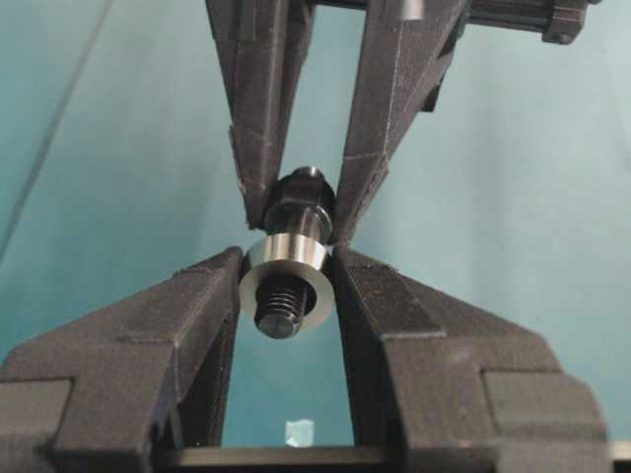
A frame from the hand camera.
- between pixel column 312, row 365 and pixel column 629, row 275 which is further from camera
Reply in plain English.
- Between pixel column 312, row 365 and pixel column 629, row 275, the one lying at greater depth is pixel column 629, row 275.
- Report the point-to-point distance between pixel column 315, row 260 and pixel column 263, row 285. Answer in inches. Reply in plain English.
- The actual distance between pixel column 315, row 260 and pixel column 263, row 285 is close to 0.5 in.
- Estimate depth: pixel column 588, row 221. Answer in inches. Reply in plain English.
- Pixel column 588, row 221 appears at a camera distance of 10.5 in.
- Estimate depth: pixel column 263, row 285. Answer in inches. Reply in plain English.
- Along the camera's viewing axis, pixel column 263, row 285 is 5.5 in out.
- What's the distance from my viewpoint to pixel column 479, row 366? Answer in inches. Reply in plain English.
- The z-distance from the camera to pixel column 479, row 366 is 2.9 in.
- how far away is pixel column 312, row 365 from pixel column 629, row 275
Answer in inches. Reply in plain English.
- The Euclidean distance from pixel column 629, row 275 to pixel column 312, row 365 measures 5.4 in.
